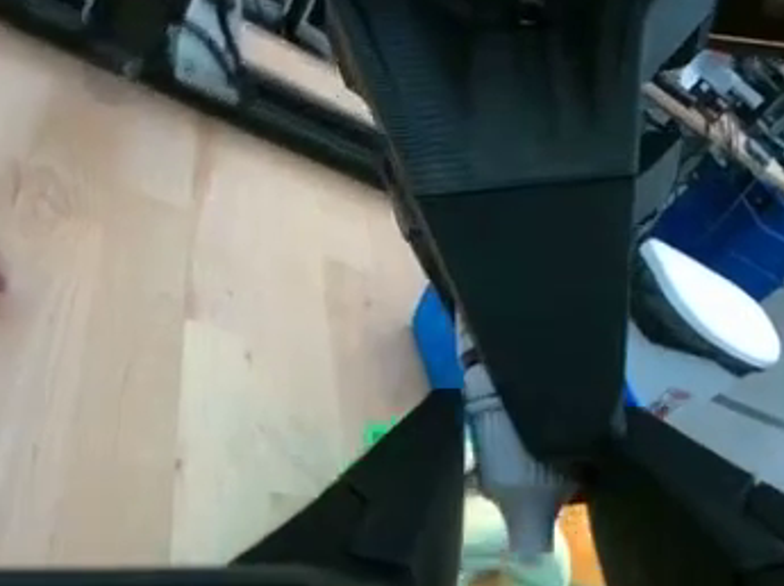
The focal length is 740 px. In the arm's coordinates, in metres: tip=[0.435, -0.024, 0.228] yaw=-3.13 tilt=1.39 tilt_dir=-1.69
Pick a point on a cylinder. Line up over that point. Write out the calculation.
Cylinder: at (510, 496)
Where the gripper would land: below the image
Offset right in the image ≈ 0.000 m
Offset up in the image ≈ -0.011 m (measured parallel to the ground, though from here the point appears above the landing spot)
Image right, in the arm's axes = (cos(yaw), sin(yaw)) = (cos(-3.13), sin(-3.13)) = (-1.000, -0.012)
Image up, in the arm's axes = (-sin(yaw), cos(yaw)) = (0.012, -1.000)
Move = offset right × image right + offset up × image up = 0.000 × (-1.000, -0.012) + (-0.011) × (0.012, -1.000) = (0.000, 0.011) m
New position = tip + move = (0.435, -0.024) + (0.000, 0.011) = (0.435, -0.013) m
Distance to move = √(0.000² + 0.011²) = 0.011 m
Already lined up (within 0.02 m)? 0.011 < 0.02, so yes
